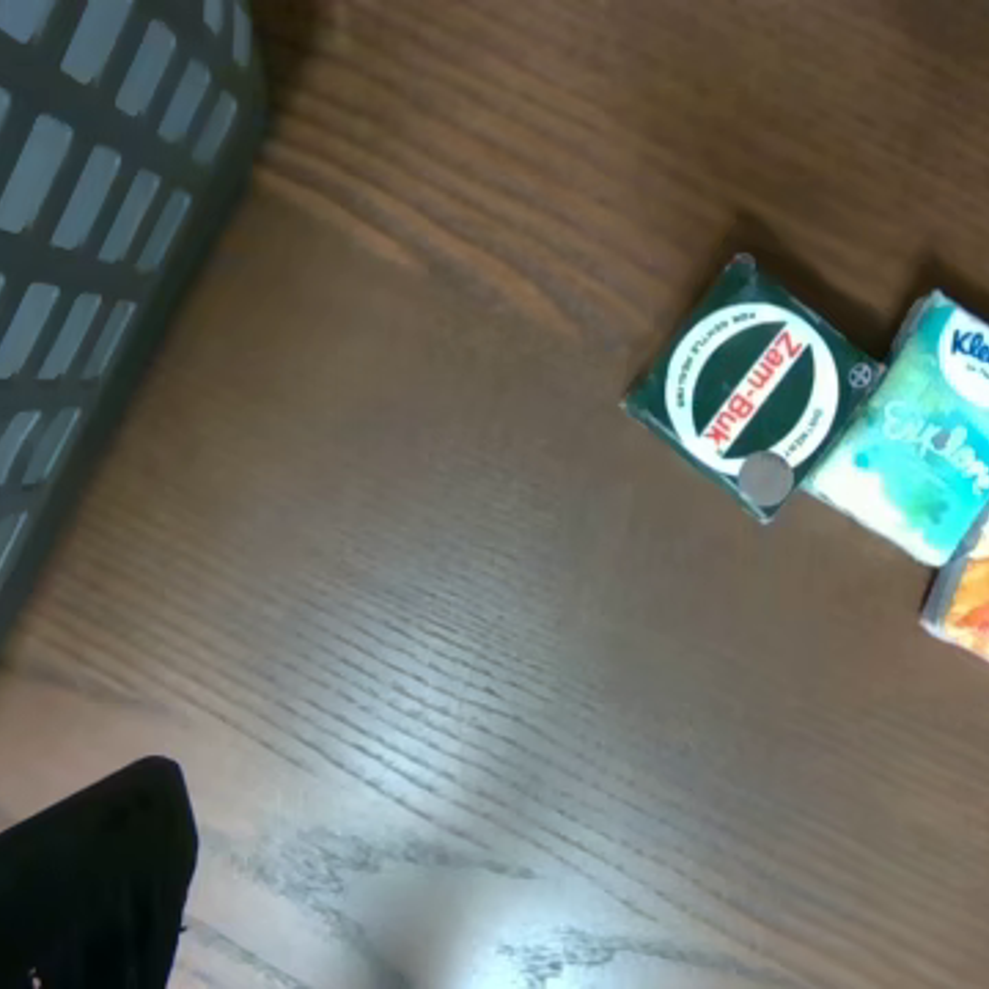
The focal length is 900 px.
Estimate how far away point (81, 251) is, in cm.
22.4
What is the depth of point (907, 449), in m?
0.280
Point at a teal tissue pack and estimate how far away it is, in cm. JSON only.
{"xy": [913, 471], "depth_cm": 28.0}
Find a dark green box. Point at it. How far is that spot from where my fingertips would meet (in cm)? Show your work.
Where the fingertips would meet: at (601, 812), depth ≈ 9.5 cm
Dark green box: at (759, 380), depth ≈ 28.5 cm
Ahead = object depth − fingertip depth = 28.5 − 9.5 = 19.0 cm
Right of the fingertips ≈ 4.8 cm
Down from the fingertips ≈ -7.1 cm
Straight-line distance = √(ahead² + right² + down²) = √(19.0² + 4.8² + (-7.1)²) = 20.8 cm
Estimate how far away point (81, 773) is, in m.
0.322
